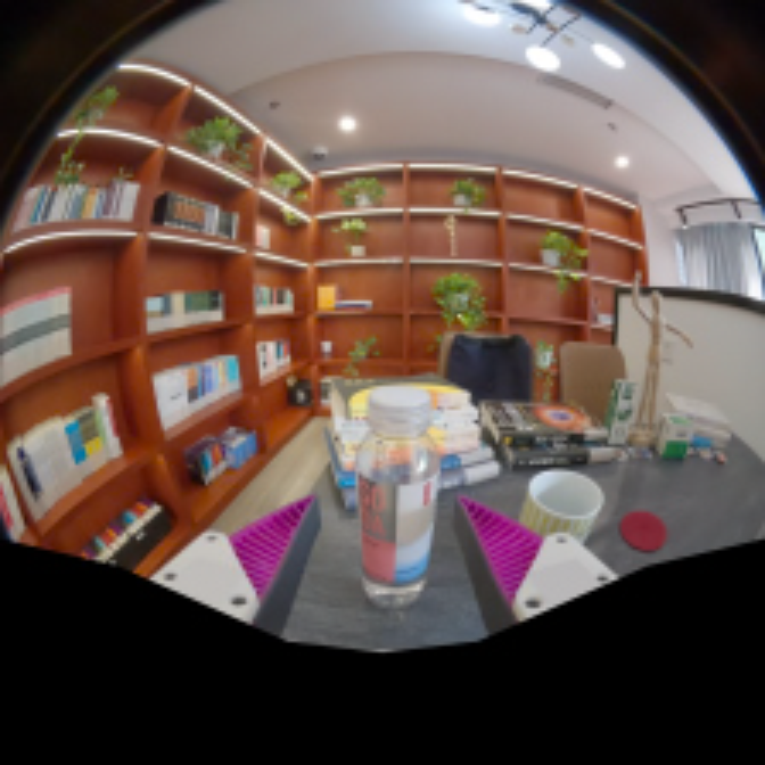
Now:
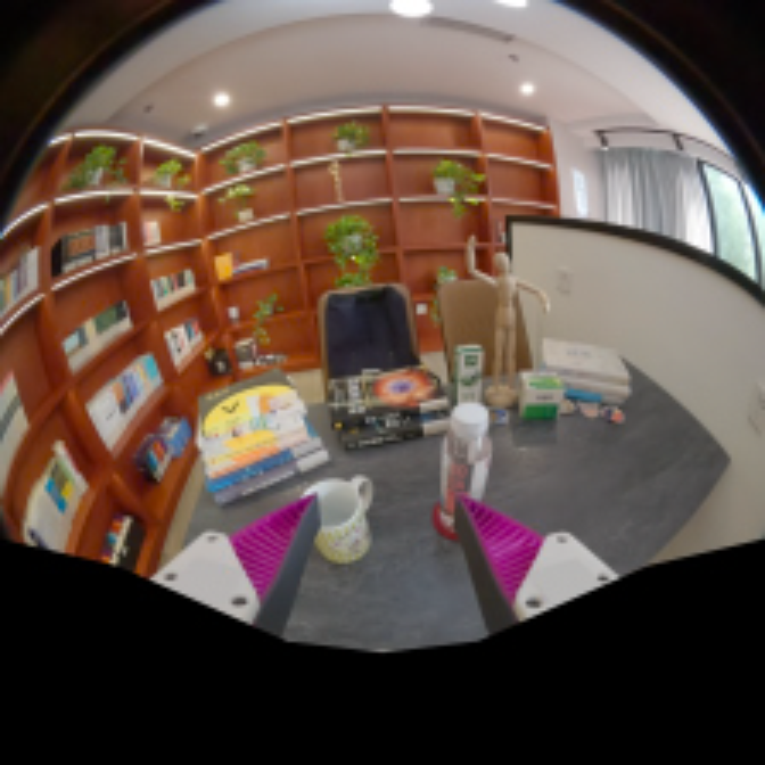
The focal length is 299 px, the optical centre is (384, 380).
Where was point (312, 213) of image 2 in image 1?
[424, 263]
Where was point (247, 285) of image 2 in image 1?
[346, 322]
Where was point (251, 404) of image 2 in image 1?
[415, 395]
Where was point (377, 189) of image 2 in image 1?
[488, 251]
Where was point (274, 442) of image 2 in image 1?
[440, 442]
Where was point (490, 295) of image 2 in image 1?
[603, 360]
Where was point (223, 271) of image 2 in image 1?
[324, 302]
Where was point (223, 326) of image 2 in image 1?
[314, 356]
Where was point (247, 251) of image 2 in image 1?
[352, 288]
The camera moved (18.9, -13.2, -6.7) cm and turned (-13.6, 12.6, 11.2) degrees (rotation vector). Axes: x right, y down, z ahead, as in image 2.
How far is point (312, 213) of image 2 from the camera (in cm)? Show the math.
Match in image 1: (424, 263)
Lens distortion: too large to triangulate
Estimated depth ~ 218.4 cm
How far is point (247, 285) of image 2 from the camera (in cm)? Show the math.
Match in image 1: (346, 322)
Lens distortion: too large to triangulate
Estimated depth ~ 245.8 cm
